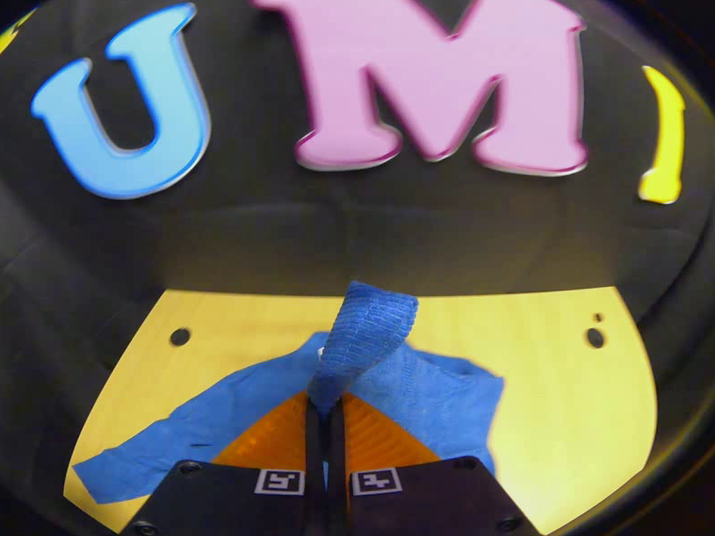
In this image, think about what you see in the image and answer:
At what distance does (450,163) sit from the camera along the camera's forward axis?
0.323 metres

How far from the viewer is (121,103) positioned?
226mm

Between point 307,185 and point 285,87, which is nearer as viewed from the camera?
point 285,87

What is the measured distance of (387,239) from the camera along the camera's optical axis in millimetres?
443

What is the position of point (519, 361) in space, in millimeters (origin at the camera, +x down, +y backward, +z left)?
(171, -404, -274)

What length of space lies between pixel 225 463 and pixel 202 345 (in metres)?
0.512

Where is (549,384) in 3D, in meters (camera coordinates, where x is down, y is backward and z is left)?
(0.206, -0.353, -0.315)

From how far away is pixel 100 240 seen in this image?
448 mm

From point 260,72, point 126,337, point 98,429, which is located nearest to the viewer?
point 260,72

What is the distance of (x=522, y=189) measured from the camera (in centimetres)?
33.8

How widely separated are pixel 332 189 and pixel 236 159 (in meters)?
0.137

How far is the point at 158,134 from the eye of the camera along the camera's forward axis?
0.914 ft

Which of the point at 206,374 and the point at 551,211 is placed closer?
the point at 551,211

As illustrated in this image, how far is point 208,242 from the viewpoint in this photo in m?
0.462

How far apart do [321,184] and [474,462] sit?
1.198ft

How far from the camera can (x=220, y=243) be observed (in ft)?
1.522

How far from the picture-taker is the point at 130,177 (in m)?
0.324

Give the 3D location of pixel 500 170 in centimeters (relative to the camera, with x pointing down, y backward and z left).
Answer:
(-13.8, -31.8, -18.6)

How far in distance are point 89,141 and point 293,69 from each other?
341 mm

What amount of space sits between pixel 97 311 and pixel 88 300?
55mm

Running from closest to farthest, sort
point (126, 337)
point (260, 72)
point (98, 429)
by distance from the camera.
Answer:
point (260, 72) < point (98, 429) < point (126, 337)

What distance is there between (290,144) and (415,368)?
0.381m

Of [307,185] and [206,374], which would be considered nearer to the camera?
[307,185]
